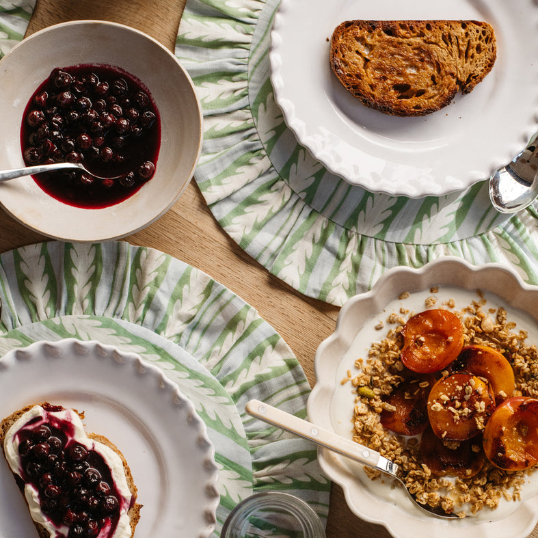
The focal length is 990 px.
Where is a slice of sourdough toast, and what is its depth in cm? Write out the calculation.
Location: (411, 61)
Endpoints: (331, 65), (494, 58)
Size in pixels = √((494 - 331)² + (65 - 58)²) = 163 px
Actual size ≈ 12.6 cm
Depth = focal length × actual size / size in pixels = 990 × 12.6 / 163 = 76.5 cm
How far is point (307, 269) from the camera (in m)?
0.773
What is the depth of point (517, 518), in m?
0.737
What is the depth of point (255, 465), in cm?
76.2
